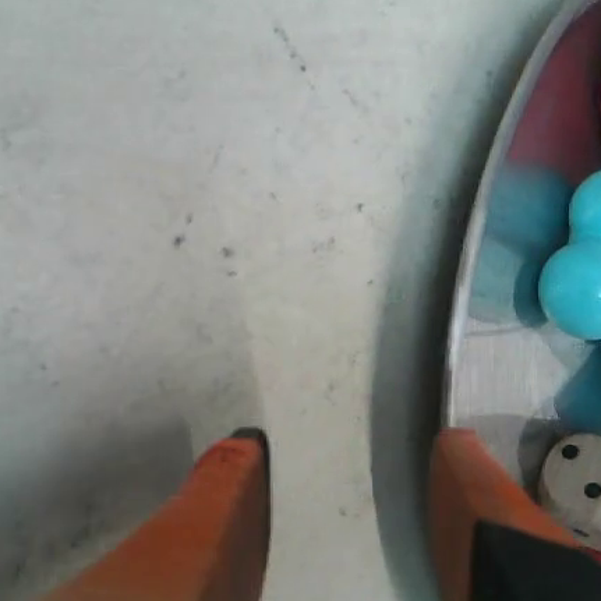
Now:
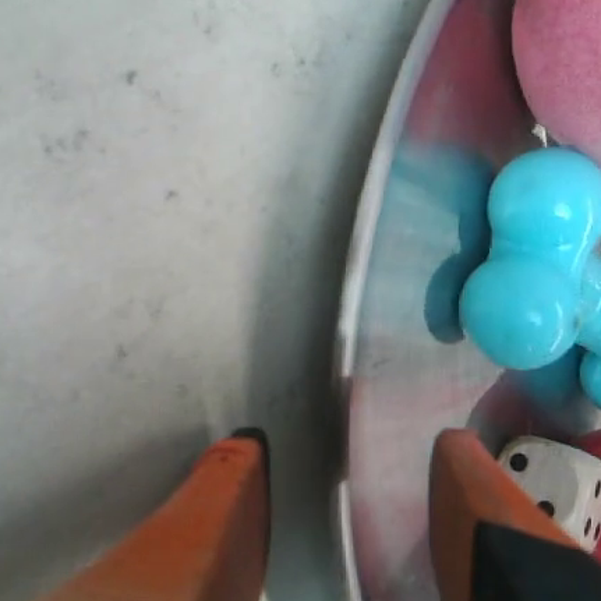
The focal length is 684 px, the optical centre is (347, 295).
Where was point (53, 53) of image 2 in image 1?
[326, 193]
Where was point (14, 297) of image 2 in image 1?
[287, 338]
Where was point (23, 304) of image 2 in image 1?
[290, 343]
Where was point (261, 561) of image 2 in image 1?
on the gripper
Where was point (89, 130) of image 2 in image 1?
[336, 239]
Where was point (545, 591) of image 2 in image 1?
on the gripper
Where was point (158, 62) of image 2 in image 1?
[373, 199]
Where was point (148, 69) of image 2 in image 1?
[368, 203]
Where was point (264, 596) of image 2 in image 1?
[389, 589]
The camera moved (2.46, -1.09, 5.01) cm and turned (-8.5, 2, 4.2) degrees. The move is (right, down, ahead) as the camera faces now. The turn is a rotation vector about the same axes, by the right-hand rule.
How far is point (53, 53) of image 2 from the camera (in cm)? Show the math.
In image 1: (326, 193)
Lens distortion: small
With the camera's turn undone = (326, 193) rotated by (8.5, -2, -4.2) degrees = (289, 89)
Parallax in x = 289 − 53 = 236 px
Pixels from centre = 289 − 347 = -58 px
Depth = (focal length × move right − pixels from centre × move ahead) ÷ parallax = (684 × 2.46 − (-58) × 5.01) ÷ 236 = (1682.64 − (-290.58)) ÷ 236 = 1973.22 ÷ 236 = 8.4 cm
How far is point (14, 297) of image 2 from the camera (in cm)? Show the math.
In image 1: (287, 338)
Lens distortion: small
With the camera's turn undone = (287, 338) rotated by (8.5, -2, -4.2) degrees = (262, 242)
Parallax in x = 262 − 14 = 248 px
Pixels from centre = 262 − 347 = -85 px
Depth = (focal length × move right − pixels from centre × move ahead) ÷ parallax = (684 × 2.46 − (-85) × 5.01) ÷ 248 = (1682.64 − (-425.85)) ÷ 248 = 2108.49 ÷ 248 = 8.5 cm
